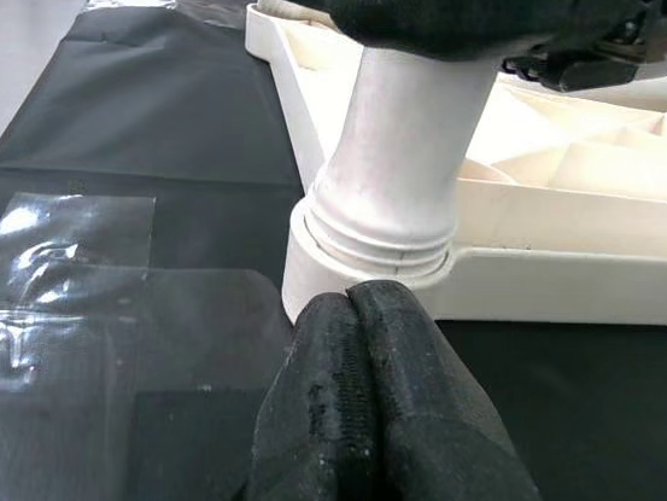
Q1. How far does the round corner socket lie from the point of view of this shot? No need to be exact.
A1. Somewhere near 166 mm.

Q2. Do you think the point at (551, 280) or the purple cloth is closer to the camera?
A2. I can't see the purple cloth here.

